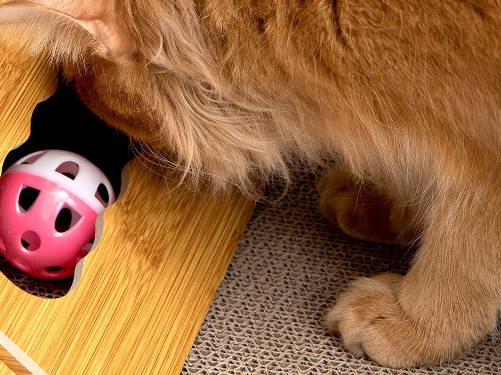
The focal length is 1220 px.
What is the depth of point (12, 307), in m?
0.36
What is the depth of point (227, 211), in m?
0.44
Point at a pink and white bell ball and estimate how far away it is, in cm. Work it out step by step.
Location: (48, 212)
Edge pixels: (18, 267), (78, 154)
Size in the image = √((78 - 18)² + (267 - 154)²) = 128 px
Actual size ≈ 4.1 cm
Depth = focal length · actual size / size in the image = 1220 · 4.1 / 128 = 39.1 cm
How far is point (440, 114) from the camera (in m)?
0.35
